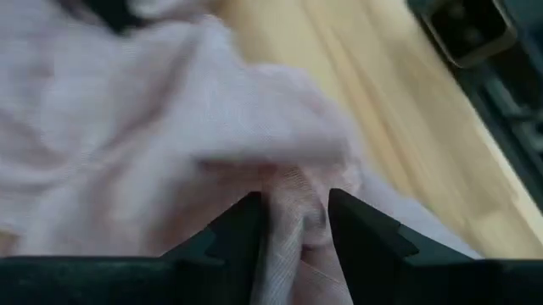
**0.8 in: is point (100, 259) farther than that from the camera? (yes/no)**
yes

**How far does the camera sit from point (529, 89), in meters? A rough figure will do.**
~0.16 m

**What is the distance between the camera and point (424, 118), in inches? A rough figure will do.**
~7 in

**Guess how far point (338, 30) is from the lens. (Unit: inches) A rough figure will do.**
~7 in

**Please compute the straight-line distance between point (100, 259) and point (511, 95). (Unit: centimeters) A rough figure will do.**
~23 cm

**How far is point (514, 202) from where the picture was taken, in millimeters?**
~182 mm

